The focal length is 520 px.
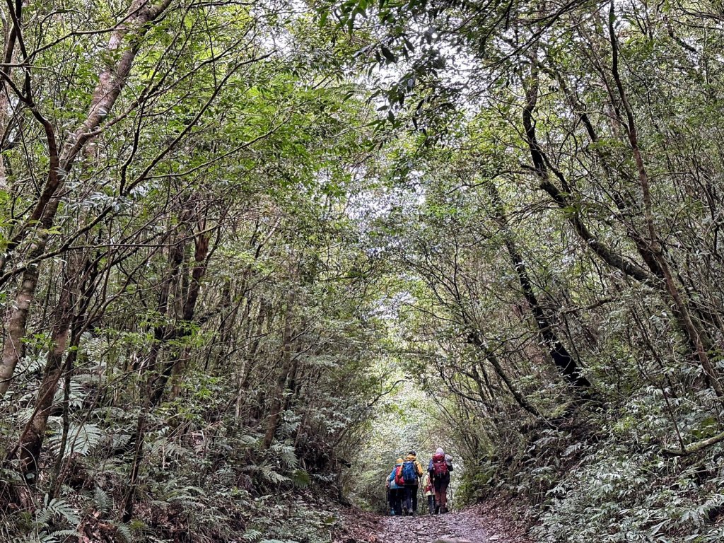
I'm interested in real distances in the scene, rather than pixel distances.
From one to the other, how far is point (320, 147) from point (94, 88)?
111 inches

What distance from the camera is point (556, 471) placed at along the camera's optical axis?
1030 cm

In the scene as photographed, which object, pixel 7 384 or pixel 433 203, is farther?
pixel 433 203

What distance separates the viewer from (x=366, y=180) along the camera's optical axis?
42.8 ft

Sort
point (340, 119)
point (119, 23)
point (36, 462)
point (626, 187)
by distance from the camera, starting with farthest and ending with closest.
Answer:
point (340, 119)
point (626, 187)
point (36, 462)
point (119, 23)

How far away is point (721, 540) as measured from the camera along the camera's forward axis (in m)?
4.66

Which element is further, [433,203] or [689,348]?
[433,203]

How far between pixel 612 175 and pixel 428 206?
4.55 m

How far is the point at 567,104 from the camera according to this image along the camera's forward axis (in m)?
7.32

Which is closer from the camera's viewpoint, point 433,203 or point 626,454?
point 626,454

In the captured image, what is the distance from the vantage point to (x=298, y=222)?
30.0ft

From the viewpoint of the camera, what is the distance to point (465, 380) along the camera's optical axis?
17234 mm

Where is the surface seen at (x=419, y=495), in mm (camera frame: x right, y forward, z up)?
(3031, 27453, -11806)

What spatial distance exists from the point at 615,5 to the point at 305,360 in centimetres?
863

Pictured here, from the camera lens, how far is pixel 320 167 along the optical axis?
9.14 meters

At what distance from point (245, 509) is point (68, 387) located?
4.46 metres

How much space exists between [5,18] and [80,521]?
15.6 ft

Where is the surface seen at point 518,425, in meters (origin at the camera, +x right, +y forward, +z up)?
(3.91, 13.04, -3.84)

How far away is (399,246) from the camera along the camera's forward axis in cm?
1185

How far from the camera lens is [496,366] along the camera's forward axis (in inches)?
460

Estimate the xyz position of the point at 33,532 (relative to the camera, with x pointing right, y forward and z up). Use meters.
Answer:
(-2.90, 4.61, -2.30)

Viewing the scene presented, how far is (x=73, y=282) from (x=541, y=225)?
8.40 m

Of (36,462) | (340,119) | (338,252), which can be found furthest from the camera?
(338,252)
